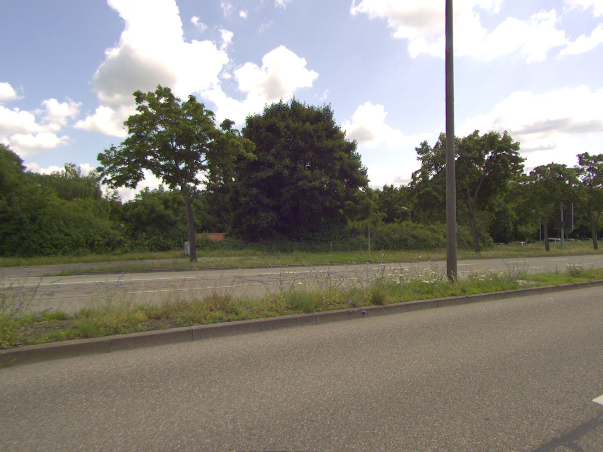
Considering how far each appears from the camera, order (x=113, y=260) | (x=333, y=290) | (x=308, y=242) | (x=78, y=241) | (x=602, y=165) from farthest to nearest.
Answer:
(x=602, y=165) → (x=308, y=242) → (x=78, y=241) → (x=113, y=260) → (x=333, y=290)

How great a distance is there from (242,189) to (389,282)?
22.3 m

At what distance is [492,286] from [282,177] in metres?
20.9

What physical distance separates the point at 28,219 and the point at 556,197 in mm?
44855

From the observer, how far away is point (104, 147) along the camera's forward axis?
1896 centimetres

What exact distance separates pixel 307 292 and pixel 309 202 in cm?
2135

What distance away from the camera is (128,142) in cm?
1812

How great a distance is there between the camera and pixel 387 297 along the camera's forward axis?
7.07 meters

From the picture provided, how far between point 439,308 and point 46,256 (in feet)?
71.9

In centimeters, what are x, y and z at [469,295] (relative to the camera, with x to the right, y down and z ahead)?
(361, 146, 822)

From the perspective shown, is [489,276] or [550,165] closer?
[489,276]

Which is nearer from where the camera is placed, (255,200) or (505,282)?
(505,282)

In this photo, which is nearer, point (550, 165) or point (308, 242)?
point (308, 242)

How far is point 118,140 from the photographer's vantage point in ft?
61.5

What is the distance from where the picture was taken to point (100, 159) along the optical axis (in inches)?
727

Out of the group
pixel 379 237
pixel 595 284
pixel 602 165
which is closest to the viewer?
pixel 595 284

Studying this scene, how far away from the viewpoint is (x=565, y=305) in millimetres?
7868

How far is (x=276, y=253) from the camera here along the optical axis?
22.8 metres

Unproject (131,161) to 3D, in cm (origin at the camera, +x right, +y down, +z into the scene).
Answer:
(-852, -313, 1815)

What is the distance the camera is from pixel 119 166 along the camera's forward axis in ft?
59.5

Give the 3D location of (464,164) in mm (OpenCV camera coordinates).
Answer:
(14110, -5116, 33106)

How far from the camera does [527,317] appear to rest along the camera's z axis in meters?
6.66

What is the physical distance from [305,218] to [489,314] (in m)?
26.0
